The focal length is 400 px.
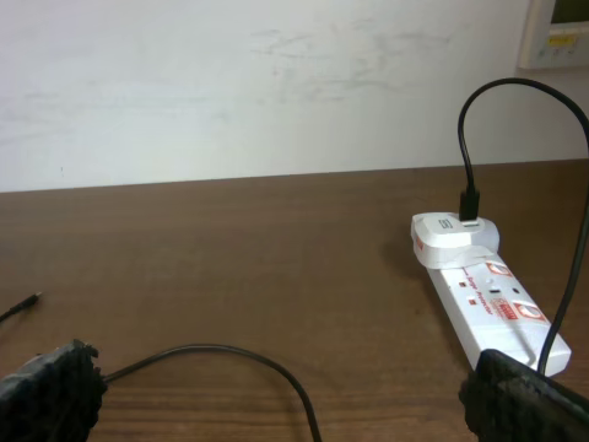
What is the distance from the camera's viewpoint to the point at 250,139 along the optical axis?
60.2cm

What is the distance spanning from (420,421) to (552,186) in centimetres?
43.6

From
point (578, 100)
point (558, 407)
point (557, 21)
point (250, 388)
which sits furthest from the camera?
point (578, 100)

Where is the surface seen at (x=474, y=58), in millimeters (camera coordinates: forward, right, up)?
(554, 249, 226)

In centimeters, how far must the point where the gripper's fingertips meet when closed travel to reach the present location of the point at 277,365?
22.2

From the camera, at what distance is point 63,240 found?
19.33 inches

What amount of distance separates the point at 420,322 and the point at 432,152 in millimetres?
360

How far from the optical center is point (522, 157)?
2.067ft

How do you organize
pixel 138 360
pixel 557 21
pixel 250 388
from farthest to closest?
pixel 557 21, pixel 138 360, pixel 250 388

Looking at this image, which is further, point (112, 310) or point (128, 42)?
point (128, 42)

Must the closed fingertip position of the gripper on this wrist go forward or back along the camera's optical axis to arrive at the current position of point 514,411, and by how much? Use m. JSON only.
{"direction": "back", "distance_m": 0.018}

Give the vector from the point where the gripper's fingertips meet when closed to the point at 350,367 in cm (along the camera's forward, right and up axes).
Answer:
(20.6, 4.4, -7.6)

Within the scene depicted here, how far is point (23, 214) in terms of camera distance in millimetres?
559

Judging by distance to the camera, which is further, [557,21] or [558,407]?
[557,21]

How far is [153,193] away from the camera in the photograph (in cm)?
59.9

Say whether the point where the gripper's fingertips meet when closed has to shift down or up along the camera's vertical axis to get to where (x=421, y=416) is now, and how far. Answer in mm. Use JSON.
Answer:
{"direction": "down", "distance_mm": 95}

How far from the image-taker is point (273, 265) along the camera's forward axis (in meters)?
0.42

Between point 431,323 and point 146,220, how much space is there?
1.228ft

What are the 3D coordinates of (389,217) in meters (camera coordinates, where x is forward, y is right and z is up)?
(0.498, 0.118, 0.004)

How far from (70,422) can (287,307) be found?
0.28 meters

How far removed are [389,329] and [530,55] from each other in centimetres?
45.0

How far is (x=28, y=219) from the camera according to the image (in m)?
0.55

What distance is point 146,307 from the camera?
37.3 centimetres

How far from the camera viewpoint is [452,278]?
0.34 m

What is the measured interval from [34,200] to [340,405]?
1.848 feet

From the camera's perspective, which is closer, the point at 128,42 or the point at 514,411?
the point at 514,411

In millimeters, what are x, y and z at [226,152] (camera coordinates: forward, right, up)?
(612, -105, 105)
